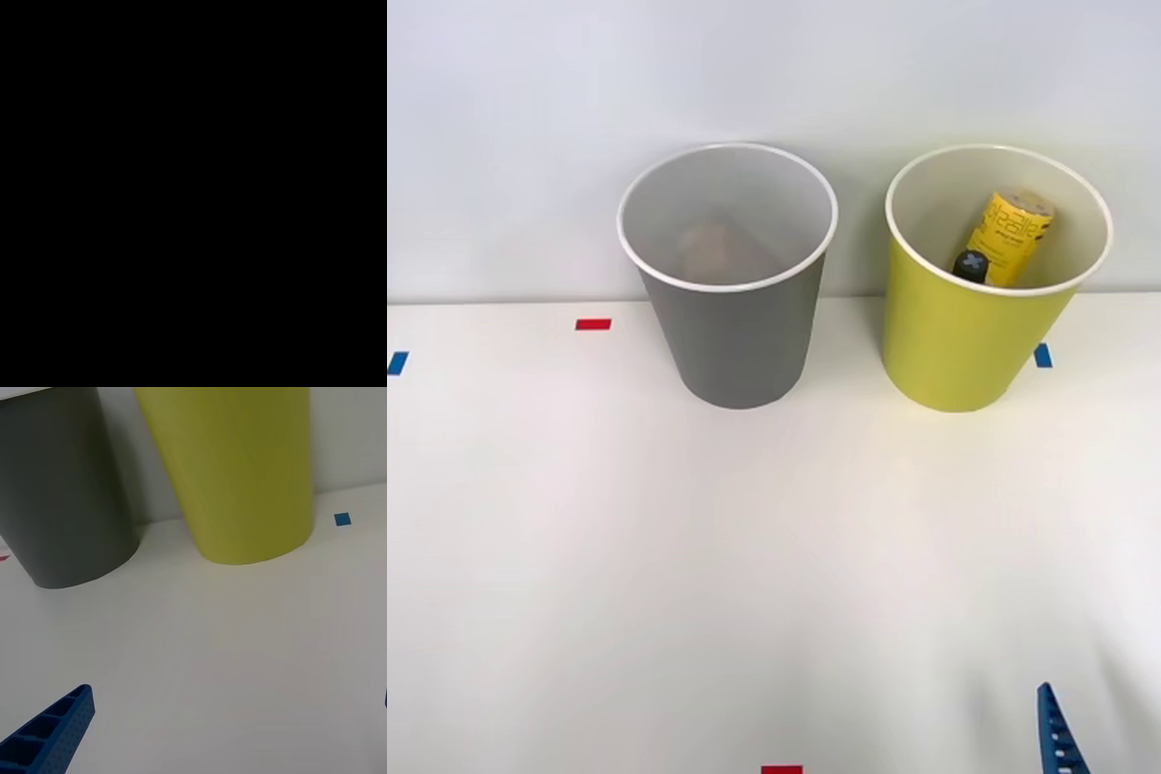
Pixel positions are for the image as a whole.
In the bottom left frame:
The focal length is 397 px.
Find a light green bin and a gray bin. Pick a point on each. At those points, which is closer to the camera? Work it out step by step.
Light green bin: pixel (237, 451), depth ≈ 38.9 cm
Gray bin: pixel (64, 487), depth ≈ 45.1 cm
Comparison: 38.9 < 45.1
Closer to the camera: light green bin
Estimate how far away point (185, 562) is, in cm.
50.9
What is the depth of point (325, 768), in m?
0.240
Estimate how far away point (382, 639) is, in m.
0.322
